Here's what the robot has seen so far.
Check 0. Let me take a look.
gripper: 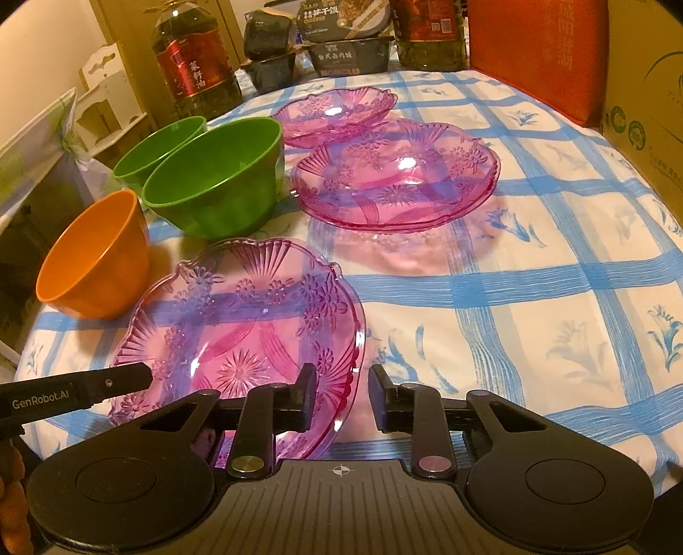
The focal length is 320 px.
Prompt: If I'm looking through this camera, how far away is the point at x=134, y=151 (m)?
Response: 0.372 meters

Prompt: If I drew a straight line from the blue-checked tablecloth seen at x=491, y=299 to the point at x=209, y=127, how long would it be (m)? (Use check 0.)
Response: 0.614 meters

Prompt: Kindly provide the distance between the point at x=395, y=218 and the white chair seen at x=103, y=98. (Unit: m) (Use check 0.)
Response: 1.751 meters

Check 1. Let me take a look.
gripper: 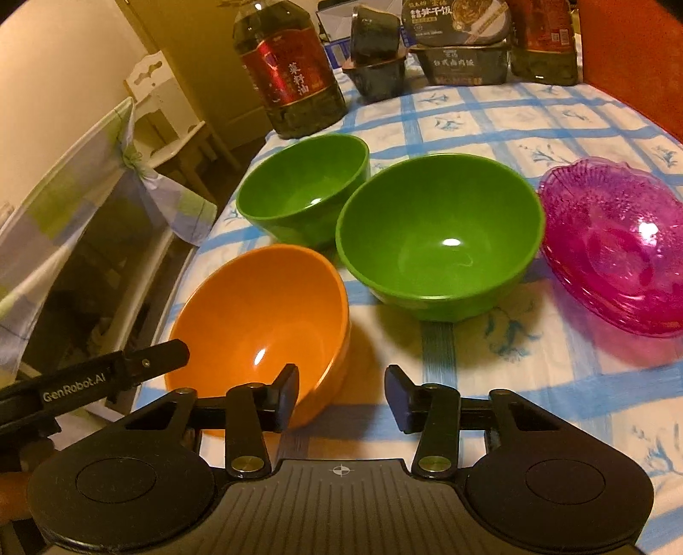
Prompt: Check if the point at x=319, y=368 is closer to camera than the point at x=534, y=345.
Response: no

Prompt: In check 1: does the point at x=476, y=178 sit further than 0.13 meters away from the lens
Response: yes

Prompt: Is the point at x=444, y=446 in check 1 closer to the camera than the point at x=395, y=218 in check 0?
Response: yes

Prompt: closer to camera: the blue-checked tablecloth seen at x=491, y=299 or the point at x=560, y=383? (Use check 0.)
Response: the point at x=560, y=383

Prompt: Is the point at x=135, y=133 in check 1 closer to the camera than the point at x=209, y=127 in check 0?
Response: no

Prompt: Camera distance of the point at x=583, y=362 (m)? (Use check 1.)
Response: 0.176 meters

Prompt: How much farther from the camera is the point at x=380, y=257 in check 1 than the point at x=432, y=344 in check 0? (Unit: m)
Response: 0.071 meters

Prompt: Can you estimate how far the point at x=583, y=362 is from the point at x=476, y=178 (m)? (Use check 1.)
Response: 0.167 meters

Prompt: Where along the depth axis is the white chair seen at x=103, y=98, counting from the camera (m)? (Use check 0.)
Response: 1.041 meters

